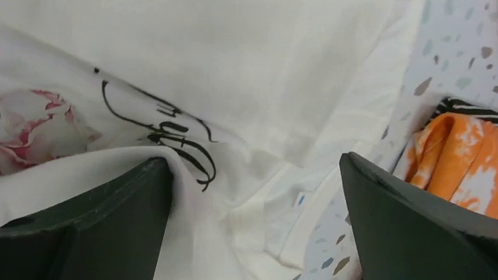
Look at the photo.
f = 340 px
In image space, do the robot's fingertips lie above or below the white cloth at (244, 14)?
below
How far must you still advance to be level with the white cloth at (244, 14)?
9.2 centimetres
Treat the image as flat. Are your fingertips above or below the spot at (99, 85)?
below
